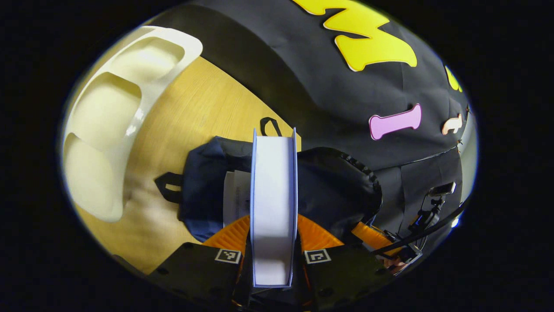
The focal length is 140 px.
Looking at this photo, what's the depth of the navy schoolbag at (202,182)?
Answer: I'd estimate 23.8 centimetres.
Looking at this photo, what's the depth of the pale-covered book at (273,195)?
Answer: I'd estimate 10.9 centimetres.
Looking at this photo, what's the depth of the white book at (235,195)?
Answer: I'd estimate 27.6 centimetres.
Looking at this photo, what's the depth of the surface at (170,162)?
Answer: I'd estimate 21.0 centimetres.
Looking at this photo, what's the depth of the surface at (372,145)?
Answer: I'd estimate 56.0 centimetres.
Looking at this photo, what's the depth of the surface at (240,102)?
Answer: I'd estimate 39.5 centimetres.
